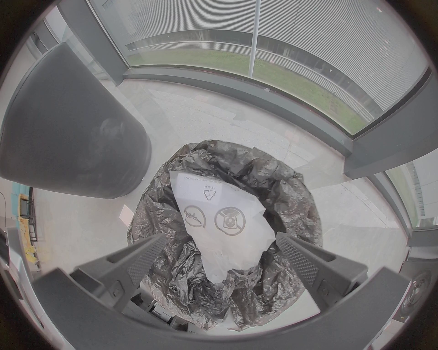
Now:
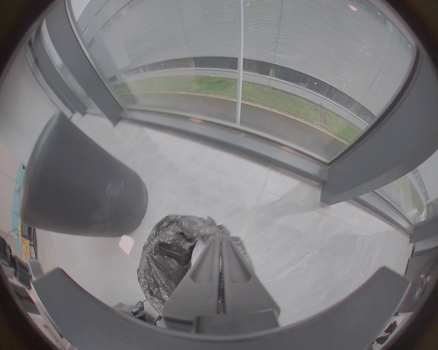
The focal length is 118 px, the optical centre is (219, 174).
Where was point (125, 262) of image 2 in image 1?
[120, 231]
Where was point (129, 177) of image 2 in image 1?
[132, 120]
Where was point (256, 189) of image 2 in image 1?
[280, 148]
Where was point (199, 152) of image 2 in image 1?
[215, 104]
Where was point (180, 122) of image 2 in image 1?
[195, 73]
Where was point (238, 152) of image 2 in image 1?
[261, 108]
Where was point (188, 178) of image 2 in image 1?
[201, 131]
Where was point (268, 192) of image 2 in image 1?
[293, 153]
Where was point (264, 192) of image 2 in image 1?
[289, 152]
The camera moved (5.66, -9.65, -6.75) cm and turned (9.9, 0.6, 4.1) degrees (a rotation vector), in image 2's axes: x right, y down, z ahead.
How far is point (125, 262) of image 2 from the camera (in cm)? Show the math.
Match in image 1: (120, 231)
Lens distortion: too large to triangulate
Estimated depth ≈ 37.4 cm
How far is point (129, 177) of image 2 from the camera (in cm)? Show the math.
Match in image 1: (132, 120)
Lens distortion: too large to triangulate
Estimated depth ≈ 36.0 cm
